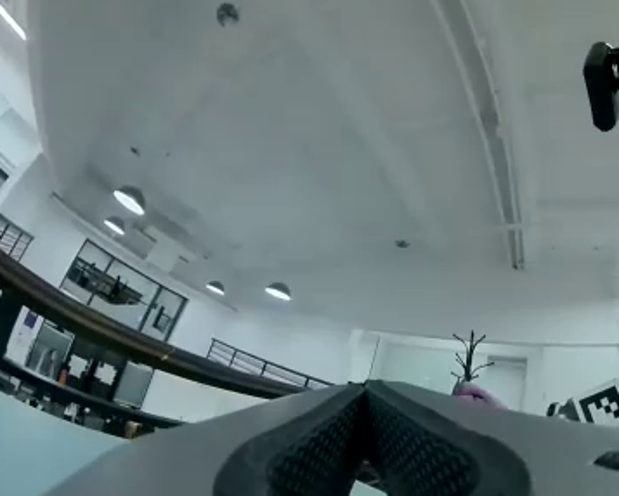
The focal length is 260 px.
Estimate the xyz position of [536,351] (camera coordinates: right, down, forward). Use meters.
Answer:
(3.580, 1.724, 3.066)

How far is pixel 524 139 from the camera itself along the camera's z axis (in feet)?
6.53

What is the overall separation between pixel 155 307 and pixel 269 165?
5.04 meters

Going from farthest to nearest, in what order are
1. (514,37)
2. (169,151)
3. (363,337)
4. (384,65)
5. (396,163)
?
1. (363,337)
2. (169,151)
3. (396,163)
4. (384,65)
5. (514,37)

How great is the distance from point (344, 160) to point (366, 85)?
3.399ft

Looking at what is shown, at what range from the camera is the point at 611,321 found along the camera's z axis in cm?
225.2

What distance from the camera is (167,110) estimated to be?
10.902ft

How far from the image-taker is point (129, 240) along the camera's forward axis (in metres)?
5.68

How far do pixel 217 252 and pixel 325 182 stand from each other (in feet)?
12.83

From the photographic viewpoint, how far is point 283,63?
2453 mm

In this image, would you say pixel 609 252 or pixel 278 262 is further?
pixel 278 262

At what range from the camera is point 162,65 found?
2741mm

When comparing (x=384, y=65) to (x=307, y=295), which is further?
(x=307, y=295)

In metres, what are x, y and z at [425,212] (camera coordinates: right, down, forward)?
(1.662, -0.527, 3.518)

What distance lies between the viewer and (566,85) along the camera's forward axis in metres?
1.39

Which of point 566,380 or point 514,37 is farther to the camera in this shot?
point 566,380

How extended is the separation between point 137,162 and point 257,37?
3306 millimetres

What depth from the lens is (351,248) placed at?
15.994 feet

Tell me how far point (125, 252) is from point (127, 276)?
704mm

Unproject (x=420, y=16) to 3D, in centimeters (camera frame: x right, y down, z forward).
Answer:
(81.4, -195.7, 163.2)

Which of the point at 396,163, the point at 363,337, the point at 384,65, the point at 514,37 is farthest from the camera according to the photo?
the point at 363,337

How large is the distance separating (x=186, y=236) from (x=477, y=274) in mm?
6265

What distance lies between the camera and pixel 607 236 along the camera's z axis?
225.4 cm
